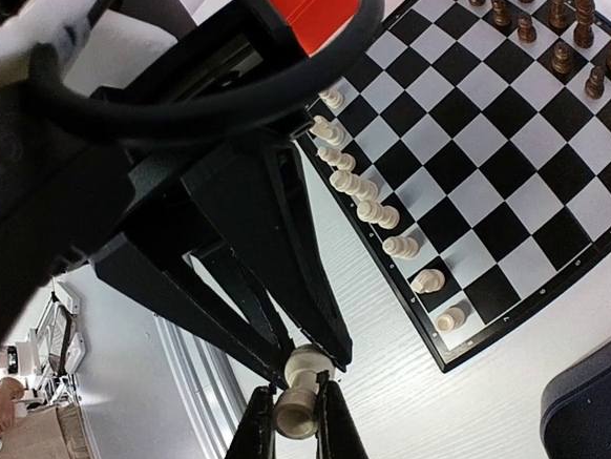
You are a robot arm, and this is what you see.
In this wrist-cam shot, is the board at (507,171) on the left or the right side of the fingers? For the board at (507,171), it's right.
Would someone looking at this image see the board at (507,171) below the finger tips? No.
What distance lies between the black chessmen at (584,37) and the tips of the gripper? Close to 29.7 centimetres.
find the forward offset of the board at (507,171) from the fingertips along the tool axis I'd say 15.7 centimetres.
